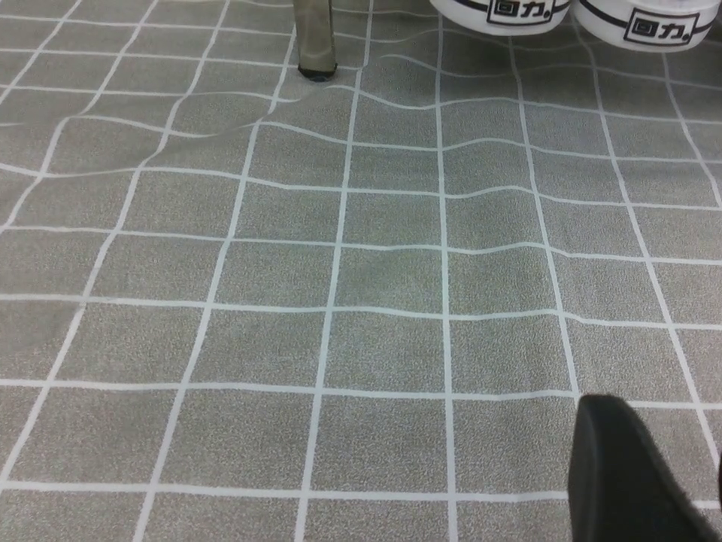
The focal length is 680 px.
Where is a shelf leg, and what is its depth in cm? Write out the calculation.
Position in the image: (314, 38)
Endpoints: (296, 41), (334, 38)
Size in the image = sqrt((334 - 296)^2 + (41 - 38)^2) = 38 px
True size ≈ 2.3 cm
Distance = focal length * true size / size in the image = 680 * 2.3 / 38 = 41.2 cm
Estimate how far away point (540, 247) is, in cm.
33.2
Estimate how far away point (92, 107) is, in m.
0.399
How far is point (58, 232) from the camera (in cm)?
30.9
